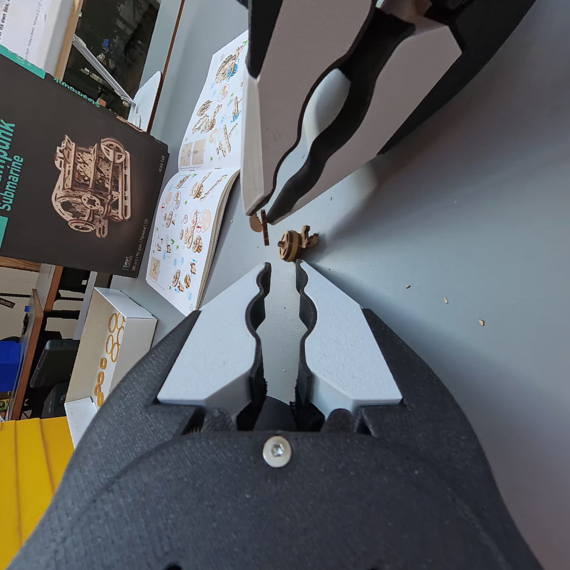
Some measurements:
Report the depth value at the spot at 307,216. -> 16.3cm.
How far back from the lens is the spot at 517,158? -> 9.7cm.
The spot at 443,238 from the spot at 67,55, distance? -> 56.2cm.
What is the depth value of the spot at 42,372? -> 42.9cm.
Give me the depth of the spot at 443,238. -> 10.9cm.
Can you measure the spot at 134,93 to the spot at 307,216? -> 515.6cm.
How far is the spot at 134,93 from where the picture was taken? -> 370.6cm.
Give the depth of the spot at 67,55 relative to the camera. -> 35.4cm.
